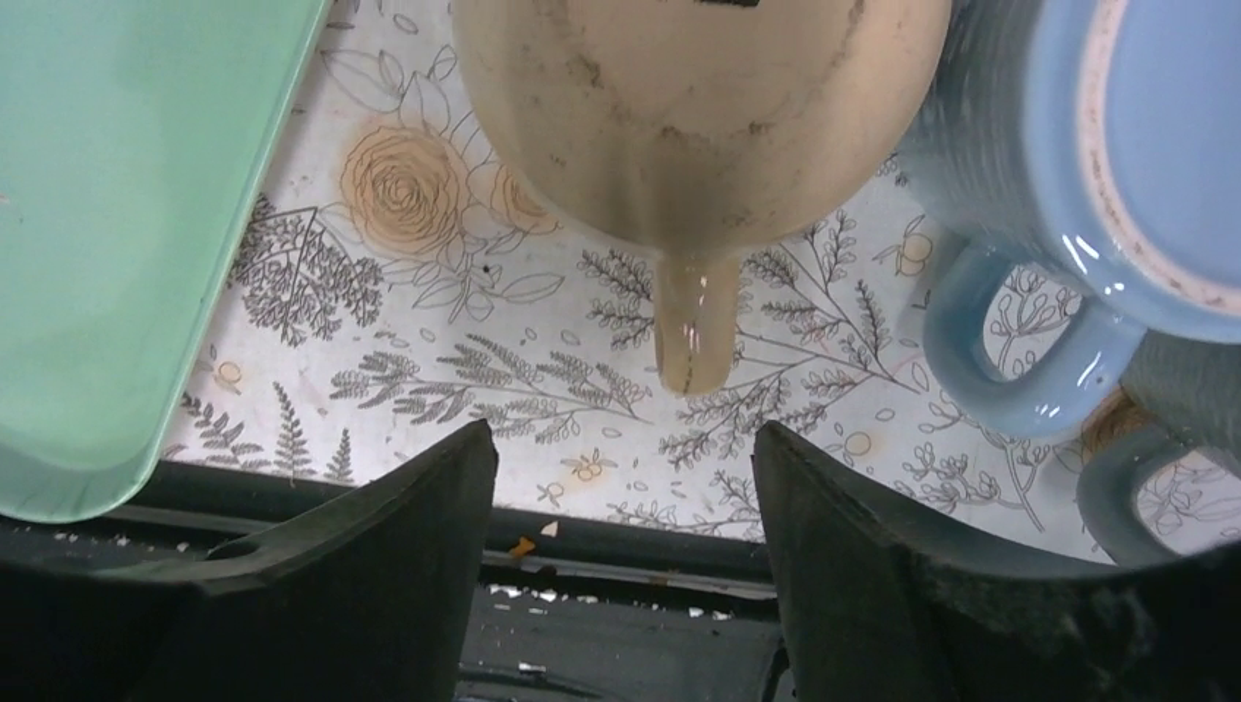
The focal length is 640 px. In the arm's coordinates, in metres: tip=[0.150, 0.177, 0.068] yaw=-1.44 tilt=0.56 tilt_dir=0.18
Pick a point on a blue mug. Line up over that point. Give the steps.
Blue mug: pixel (1070, 146)
Going straight down, the gripper lands at: (631, 352)
Gap right in the picture: about 0.079 m
Gap up in the picture: about 0.064 m
Picture right, in the arm's axes = (cos(yaw), sin(yaw)) = (cos(-1.44), sin(-1.44)) = (0.130, -0.991)
Picture up, in the arm's axes = (-sin(yaw), cos(yaw)) = (0.991, 0.130)
Move = gap right * picture right + gap up * picture up = 0.079 * (0.130, -0.991) + 0.064 * (0.991, 0.130) = (0.074, -0.070) m
Goal = tip + move = (0.150, 0.177) + (0.074, -0.070) = (0.224, 0.107) m
Distance to move = sqrt(0.074^2 + (-0.070)^2) = 0.102 m
Already lined up (within 0.02 m)? 0.102 >= 0.02, so no
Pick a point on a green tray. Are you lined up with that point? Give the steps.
Green tray: pixel (148, 84)
Going straight down, the gripper lands at: (631, 352)
Gap right in the picture: about -0.140 m
Gap up in the picture: about 0.085 m
Picture right, in the arm's axes = (cos(yaw), sin(yaw)) = (cos(-1.44), sin(-1.44)) = (0.130, -0.991)
Picture up, in the arm's axes = (-sin(yaw), cos(yaw)) = (0.991, 0.130)
Move = gap right * picture right + gap up * picture up = -0.140 * (0.130, -0.991) + 0.085 * (0.991, 0.130) = (0.066, 0.150) m
Goal = tip + move = (0.150, 0.177) + (0.066, 0.150) = (0.216, 0.327) m
Distance to move = sqrt(0.066^2 + 0.150^2) = 0.164 m
Lined up (within 0.02 m)? 0.164 >= 0.02, so no
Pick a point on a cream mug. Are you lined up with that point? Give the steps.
Cream mug: pixel (691, 120)
Going straight down, the gripper lands at: (631, 352)
Gap right in the picture: about 0.013 m
Gap up in the picture: about 0.069 m
Picture right, in the arm's axes = (cos(yaw), sin(yaw)) = (cos(-1.44), sin(-1.44)) = (0.130, -0.991)
Picture up, in the arm's axes = (-sin(yaw), cos(yaw)) = (0.991, 0.130)
Move = gap right * picture right + gap up * picture up = 0.013 * (0.130, -0.991) + 0.069 * (0.991, 0.130) = (0.070, -0.004) m
Goal = tip + move = (0.150, 0.177) + (0.070, -0.004) = (0.220, 0.173) m
Distance to move = sqrt(0.070^2 + (-0.004)^2) = 0.070 m
Lined up (within 0.02 m)? 0.070 >= 0.02, so no
